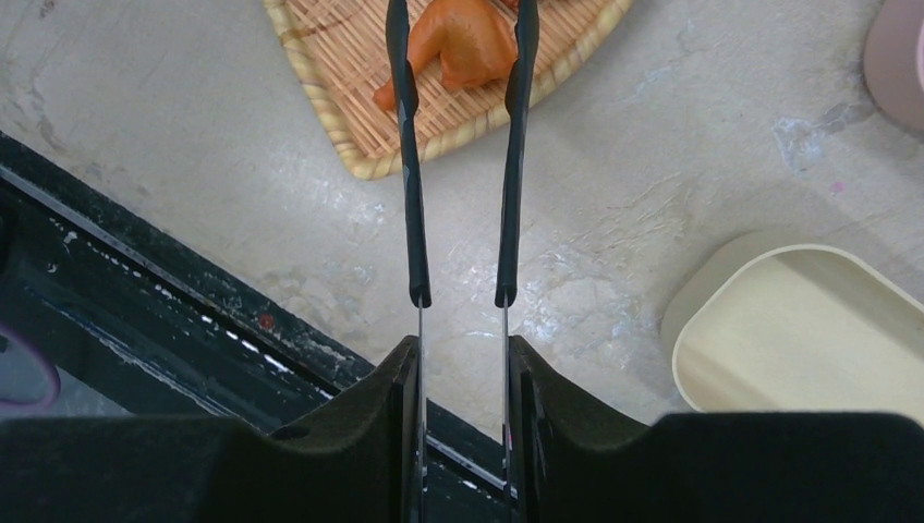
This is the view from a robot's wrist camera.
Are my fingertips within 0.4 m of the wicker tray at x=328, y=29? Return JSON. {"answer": true}
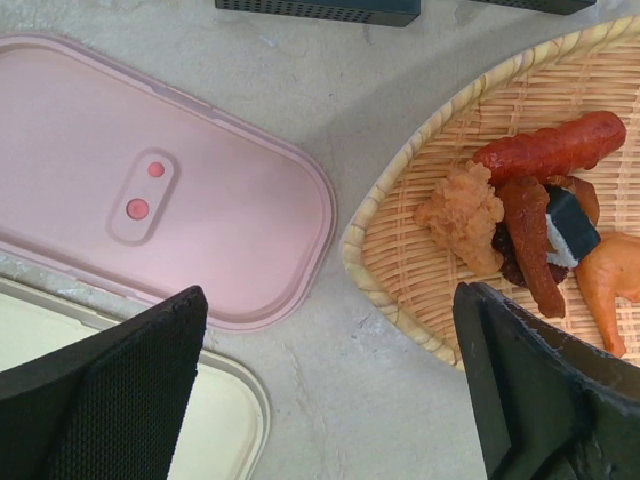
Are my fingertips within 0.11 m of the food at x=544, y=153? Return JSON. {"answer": false}
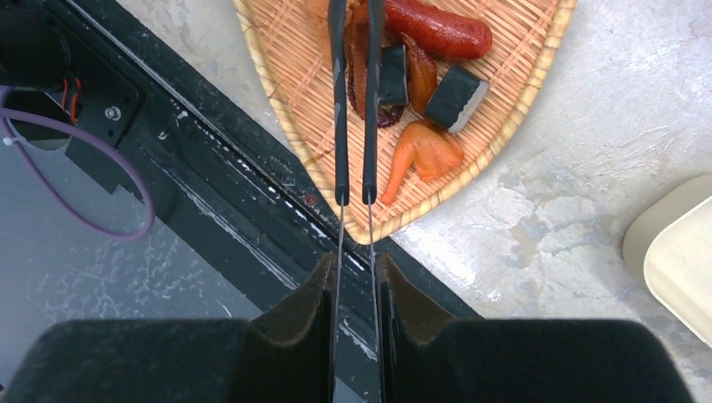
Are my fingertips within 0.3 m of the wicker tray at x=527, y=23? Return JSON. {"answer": true}
